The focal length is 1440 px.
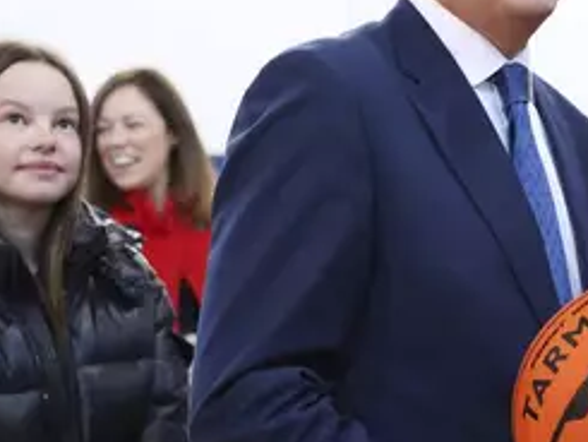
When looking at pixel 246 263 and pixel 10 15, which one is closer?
pixel 246 263

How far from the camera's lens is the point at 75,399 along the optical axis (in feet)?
7.85

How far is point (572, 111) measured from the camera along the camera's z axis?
1.83 m

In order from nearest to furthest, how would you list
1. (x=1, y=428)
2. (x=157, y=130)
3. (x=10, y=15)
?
1. (x=1, y=428)
2. (x=157, y=130)
3. (x=10, y=15)

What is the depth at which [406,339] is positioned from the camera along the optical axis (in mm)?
1510

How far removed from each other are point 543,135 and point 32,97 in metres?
1.13

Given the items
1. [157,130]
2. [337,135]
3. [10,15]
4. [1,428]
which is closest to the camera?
[337,135]

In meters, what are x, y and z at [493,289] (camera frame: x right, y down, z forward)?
(0.21, 0.07, 1.51)

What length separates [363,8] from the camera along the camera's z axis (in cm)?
869

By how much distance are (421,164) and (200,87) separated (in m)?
6.87

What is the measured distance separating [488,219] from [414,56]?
0.20 m

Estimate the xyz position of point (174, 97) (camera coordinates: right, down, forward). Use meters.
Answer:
(-0.30, -0.32, 3.78)

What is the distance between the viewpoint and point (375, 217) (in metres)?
1.50

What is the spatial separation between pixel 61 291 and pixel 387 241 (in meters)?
1.10

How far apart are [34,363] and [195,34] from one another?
6.07 meters

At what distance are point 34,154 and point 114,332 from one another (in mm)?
329

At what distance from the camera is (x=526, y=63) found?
5.48ft

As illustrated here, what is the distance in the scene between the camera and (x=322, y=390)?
1459mm

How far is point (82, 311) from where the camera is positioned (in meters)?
2.46

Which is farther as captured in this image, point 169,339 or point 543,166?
point 169,339

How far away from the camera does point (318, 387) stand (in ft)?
4.76

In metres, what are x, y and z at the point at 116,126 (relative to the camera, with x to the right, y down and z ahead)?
(-0.44, -0.24, 3.72)
